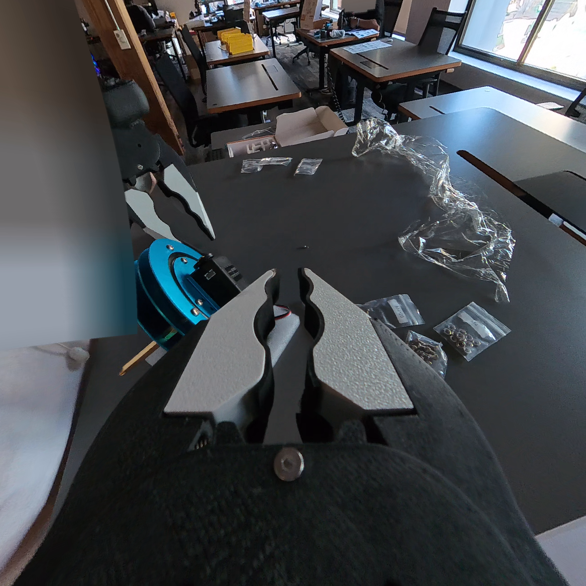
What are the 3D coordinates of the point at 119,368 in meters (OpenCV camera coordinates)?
(-0.181, 0.079, 0.256)

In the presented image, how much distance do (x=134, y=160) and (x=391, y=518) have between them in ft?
1.15

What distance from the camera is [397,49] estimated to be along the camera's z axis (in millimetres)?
2449

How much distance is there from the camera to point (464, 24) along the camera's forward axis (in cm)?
351.6

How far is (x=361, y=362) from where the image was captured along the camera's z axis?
0.254 ft

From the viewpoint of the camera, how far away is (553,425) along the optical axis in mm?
194

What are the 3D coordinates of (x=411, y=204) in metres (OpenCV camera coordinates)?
(0.180, -0.135, 0.372)

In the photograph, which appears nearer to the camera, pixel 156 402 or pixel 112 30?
pixel 156 402

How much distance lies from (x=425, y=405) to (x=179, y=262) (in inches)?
7.73

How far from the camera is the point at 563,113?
1836 mm

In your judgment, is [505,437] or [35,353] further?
[35,353]

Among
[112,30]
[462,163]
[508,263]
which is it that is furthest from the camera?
[112,30]

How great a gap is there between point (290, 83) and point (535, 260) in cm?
256.5

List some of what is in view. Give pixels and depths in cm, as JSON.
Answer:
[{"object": "foam block", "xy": [282, 333], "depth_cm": 24.8}, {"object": "blue disc", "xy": [164, 285], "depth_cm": 16.4}, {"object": "open cardboard box", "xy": [304, 127], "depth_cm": 144.4}, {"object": "loose small screw", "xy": [304, 247], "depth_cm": 33.8}]

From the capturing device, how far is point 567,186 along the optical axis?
364 millimetres

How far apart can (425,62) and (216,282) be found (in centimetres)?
303.5

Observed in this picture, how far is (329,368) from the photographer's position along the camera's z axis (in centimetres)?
7.5

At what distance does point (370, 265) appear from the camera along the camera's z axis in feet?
1.01
